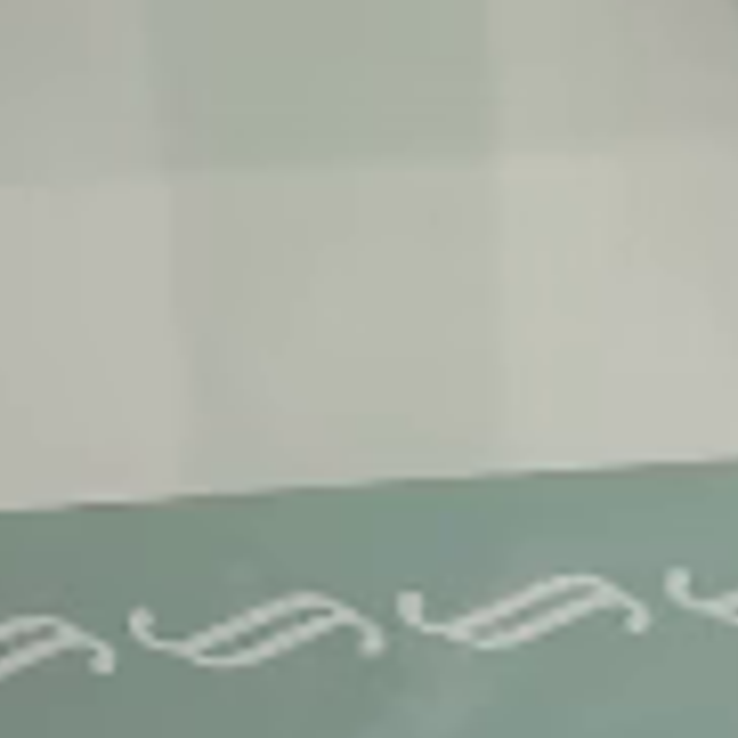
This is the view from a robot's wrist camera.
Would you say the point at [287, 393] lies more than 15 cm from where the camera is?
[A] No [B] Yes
B
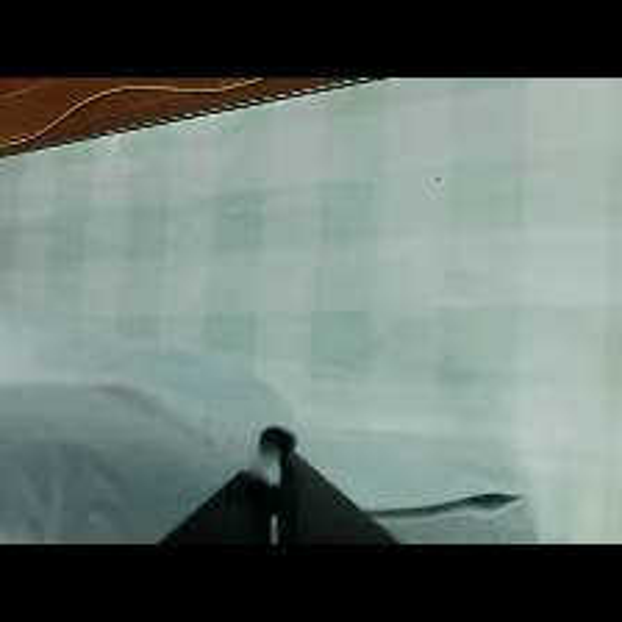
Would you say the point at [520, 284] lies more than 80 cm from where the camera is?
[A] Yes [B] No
B
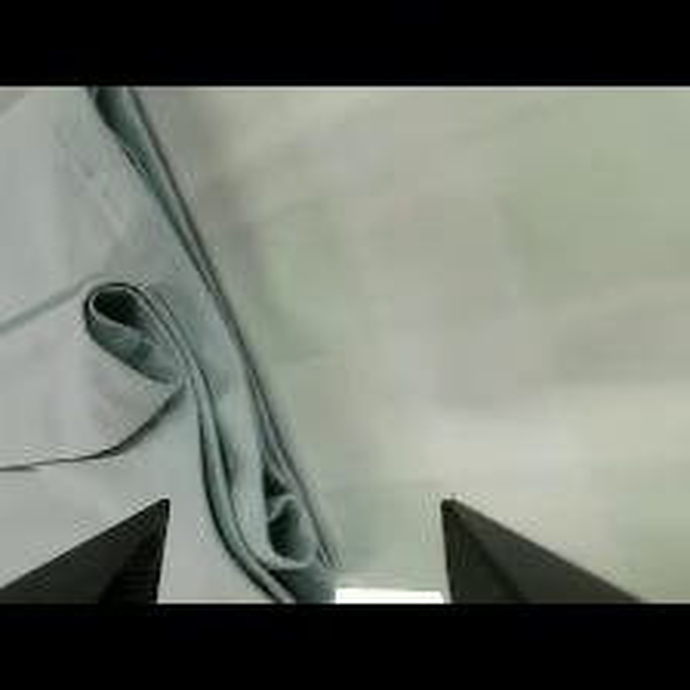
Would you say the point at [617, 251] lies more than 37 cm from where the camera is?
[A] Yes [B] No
B
